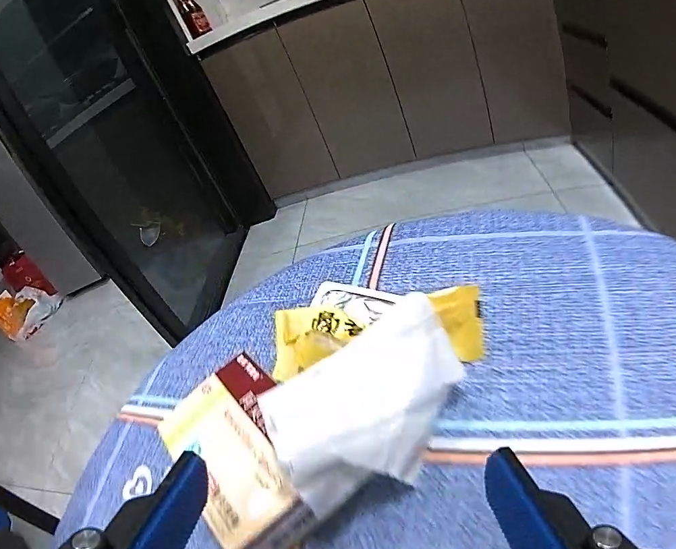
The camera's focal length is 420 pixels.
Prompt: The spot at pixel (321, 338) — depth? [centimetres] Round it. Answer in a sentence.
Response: Measured from the camera, the spot at pixel (321, 338) is 21cm away.

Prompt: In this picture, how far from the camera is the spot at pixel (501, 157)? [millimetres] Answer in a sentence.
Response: The depth of the spot at pixel (501, 157) is 1431mm.

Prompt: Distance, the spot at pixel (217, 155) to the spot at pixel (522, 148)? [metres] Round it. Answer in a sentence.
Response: The Euclidean distance from the spot at pixel (217, 155) to the spot at pixel (522, 148) measures 1.13m.

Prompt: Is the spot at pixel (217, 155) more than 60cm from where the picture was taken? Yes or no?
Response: Yes

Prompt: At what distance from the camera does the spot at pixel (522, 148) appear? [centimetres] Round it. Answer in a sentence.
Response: The distance between the lens and the spot at pixel (522, 148) is 142cm.

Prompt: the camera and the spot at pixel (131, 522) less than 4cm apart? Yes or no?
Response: No

